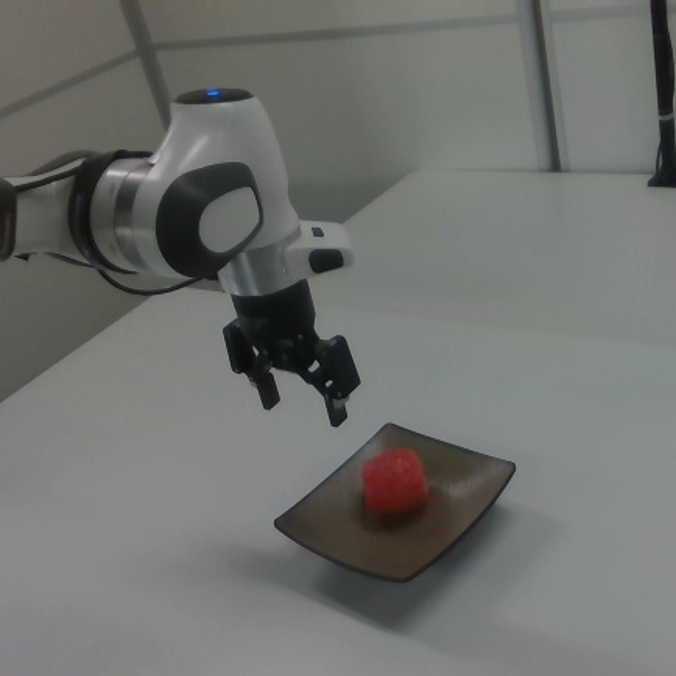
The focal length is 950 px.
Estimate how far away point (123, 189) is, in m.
0.77
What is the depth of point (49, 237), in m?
0.78
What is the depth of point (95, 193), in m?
0.78
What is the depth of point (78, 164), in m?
0.81
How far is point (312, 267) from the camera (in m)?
0.89
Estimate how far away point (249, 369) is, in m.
1.00
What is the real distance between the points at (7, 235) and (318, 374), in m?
0.32
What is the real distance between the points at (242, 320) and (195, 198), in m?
0.18
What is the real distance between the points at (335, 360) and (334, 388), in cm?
3.4
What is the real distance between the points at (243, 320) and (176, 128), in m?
0.20
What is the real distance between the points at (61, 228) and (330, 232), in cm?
24.0
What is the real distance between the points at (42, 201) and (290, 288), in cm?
23.2
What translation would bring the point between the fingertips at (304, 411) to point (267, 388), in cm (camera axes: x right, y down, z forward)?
-4.1, -2.5, 0.5
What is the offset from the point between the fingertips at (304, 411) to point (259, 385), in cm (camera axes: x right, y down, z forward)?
-4.7, -2.8, -0.5
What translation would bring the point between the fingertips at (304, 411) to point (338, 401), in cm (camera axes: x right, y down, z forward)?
4.3, -1.3, -4.7
